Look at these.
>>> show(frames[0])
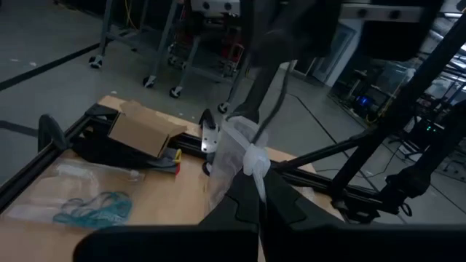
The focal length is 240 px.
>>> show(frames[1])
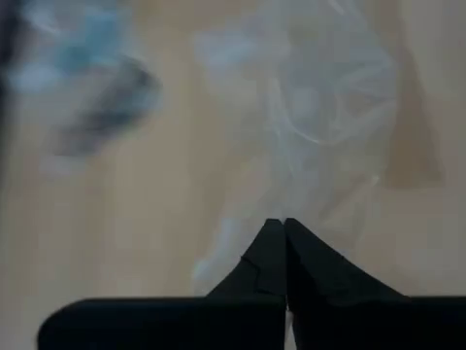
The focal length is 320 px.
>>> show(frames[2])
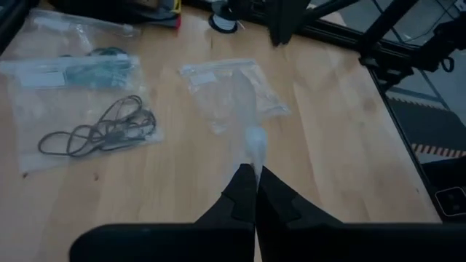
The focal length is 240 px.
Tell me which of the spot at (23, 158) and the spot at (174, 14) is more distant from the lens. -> The spot at (174, 14).
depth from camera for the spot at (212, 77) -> 0.43 meters.
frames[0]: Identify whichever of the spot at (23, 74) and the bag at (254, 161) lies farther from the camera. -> The spot at (23, 74).
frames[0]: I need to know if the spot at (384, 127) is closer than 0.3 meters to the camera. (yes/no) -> No.
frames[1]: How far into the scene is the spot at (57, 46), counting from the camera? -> 0.42 meters.
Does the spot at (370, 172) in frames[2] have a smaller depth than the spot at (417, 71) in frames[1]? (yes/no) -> No.
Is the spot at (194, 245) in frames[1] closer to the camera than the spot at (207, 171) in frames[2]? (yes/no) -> Yes.
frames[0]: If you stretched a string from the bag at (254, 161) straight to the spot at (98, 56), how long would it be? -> 3.01 meters.
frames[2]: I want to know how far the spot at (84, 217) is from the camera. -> 0.26 meters.
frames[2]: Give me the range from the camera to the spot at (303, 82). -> 0.50 meters.
